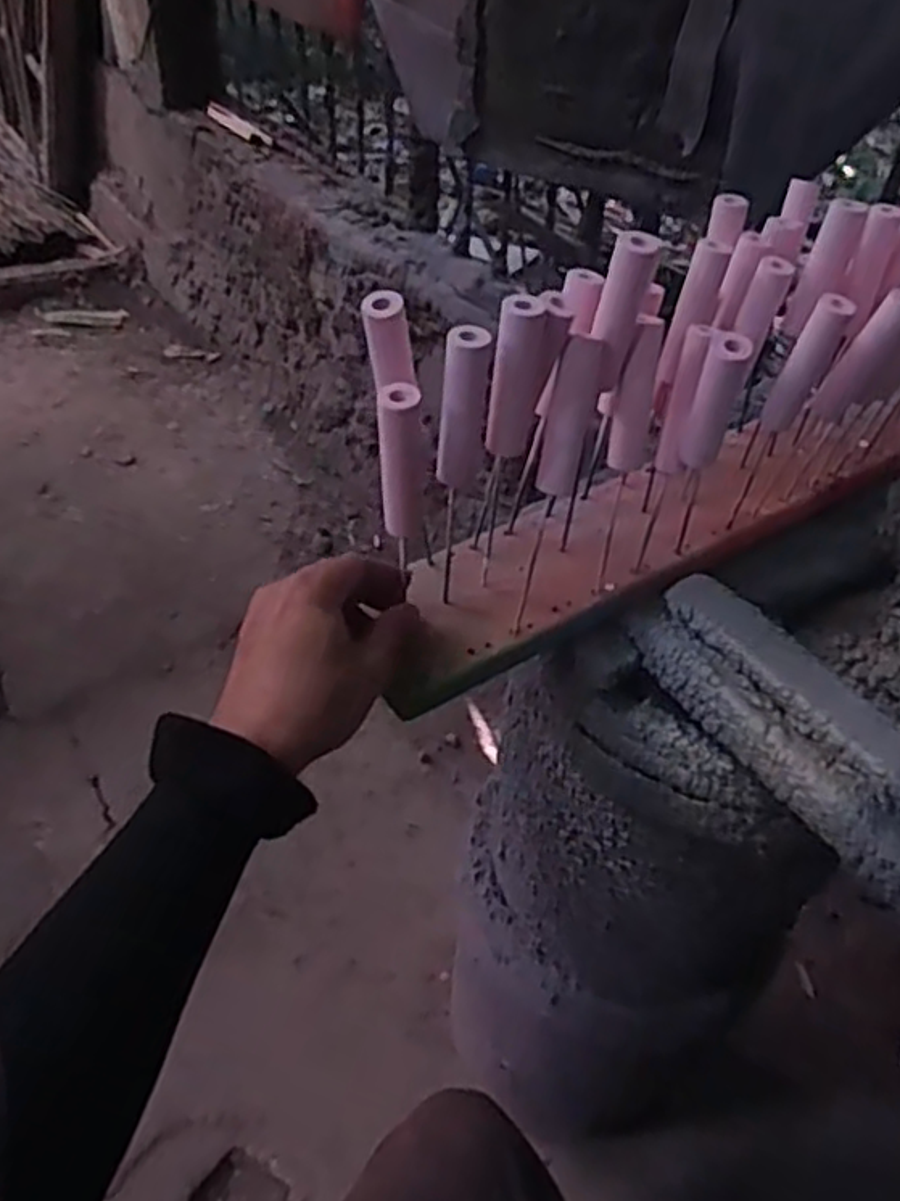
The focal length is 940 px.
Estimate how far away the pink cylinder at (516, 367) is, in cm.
44.7
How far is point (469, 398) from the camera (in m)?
0.432
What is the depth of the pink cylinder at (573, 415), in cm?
46.4
